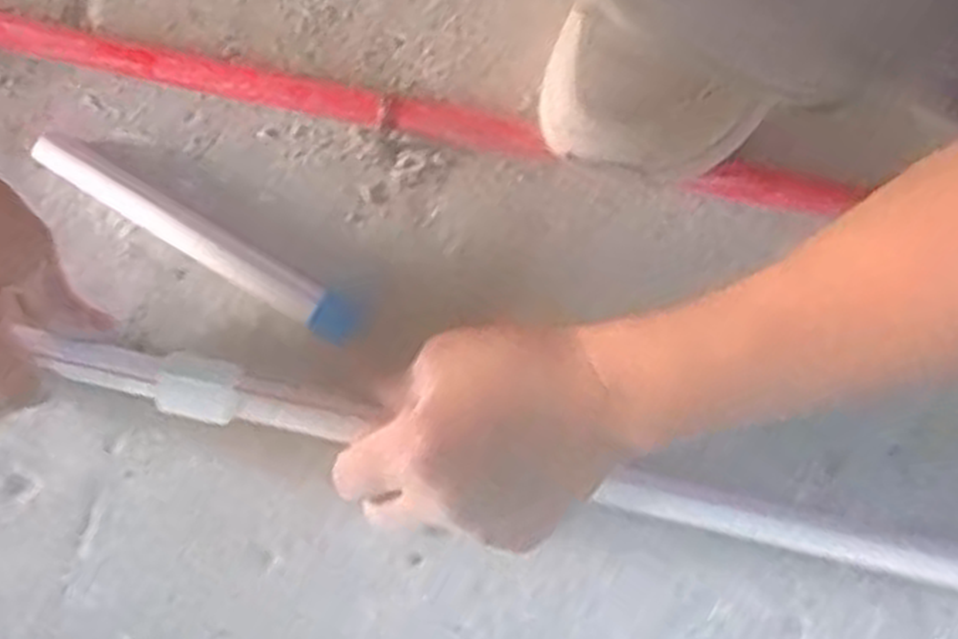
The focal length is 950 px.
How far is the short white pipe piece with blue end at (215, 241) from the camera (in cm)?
50.3
